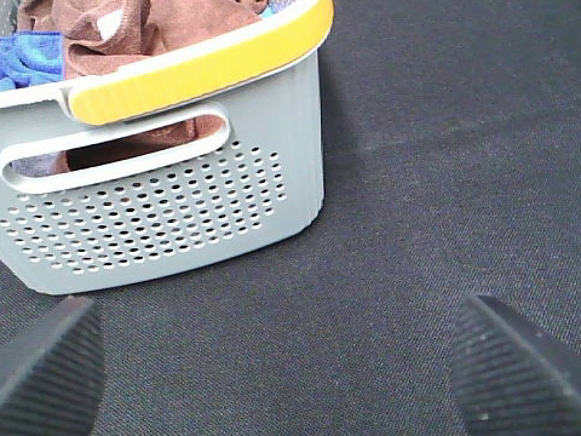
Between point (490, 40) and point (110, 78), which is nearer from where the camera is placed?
point (110, 78)

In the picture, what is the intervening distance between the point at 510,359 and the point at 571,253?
343 millimetres

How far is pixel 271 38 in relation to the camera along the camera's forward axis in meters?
0.290

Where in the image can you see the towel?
[153,9]

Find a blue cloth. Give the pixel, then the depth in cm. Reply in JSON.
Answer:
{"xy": [24, 55], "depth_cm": 47.0}

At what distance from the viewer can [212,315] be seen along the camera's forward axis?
408 mm

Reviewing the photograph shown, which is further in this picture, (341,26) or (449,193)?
(341,26)

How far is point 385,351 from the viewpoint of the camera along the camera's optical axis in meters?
0.380

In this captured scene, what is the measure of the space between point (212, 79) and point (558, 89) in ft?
1.096

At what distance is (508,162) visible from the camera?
45.8cm

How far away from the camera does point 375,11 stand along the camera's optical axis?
592 mm

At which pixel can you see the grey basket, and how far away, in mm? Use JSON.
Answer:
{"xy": [176, 221], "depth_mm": 377}

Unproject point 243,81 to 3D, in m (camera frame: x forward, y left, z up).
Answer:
(0.301, 0.024, 0.069)

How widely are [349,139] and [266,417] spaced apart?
231 mm

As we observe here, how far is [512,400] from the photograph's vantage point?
0.099 metres

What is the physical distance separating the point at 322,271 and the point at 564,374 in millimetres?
330

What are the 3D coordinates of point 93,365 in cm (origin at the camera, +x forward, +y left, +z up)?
(11.5, 3.7, -2.8)

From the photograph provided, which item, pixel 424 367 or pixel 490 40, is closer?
pixel 424 367

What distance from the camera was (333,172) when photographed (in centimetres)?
47.2

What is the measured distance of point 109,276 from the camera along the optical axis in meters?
0.410
